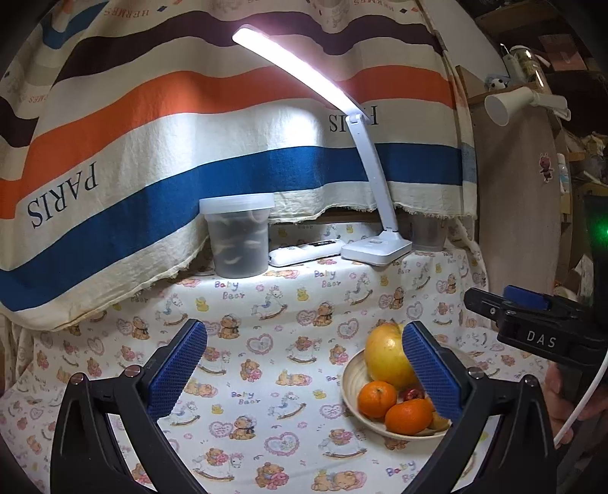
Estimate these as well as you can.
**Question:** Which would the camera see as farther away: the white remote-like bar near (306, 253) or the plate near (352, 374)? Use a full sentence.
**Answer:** In this photo, of the white remote-like bar near (306, 253) and the plate near (352, 374), the more distant one is the white remote-like bar.

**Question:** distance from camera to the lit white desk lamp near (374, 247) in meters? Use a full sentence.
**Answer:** The range from the camera to the lit white desk lamp near (374, 247) is 0.350 m.

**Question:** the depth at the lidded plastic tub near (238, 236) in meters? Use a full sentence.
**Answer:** The estimated depth of the lidded plastic tub near (238, 236) from the camera is 0.286 m.

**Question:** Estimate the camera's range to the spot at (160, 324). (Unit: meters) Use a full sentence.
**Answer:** The spot at (160, 324) lies at roughly 0.260 m from the camera.

